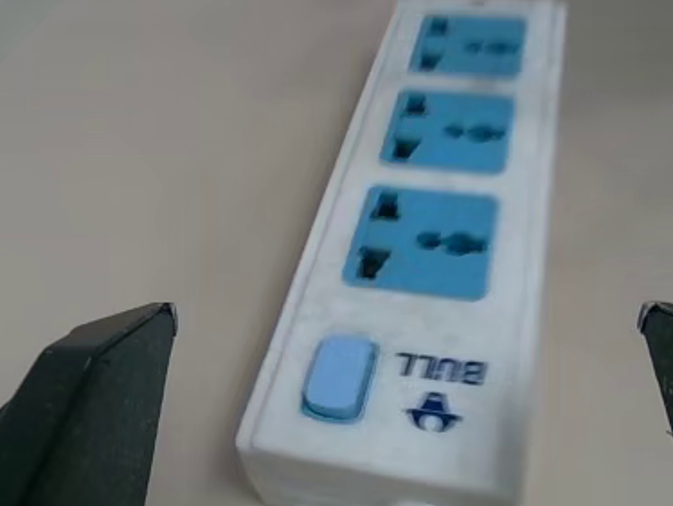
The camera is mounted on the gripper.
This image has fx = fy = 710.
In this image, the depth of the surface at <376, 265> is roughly 17.0 centimetres.
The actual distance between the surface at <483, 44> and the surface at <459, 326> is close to 10.5 centimetres.
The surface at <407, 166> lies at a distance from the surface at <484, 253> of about 3.6 centimetres.
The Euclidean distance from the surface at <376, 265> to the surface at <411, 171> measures 3.1 centimetres.
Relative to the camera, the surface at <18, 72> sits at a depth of 29.8 centimetres.
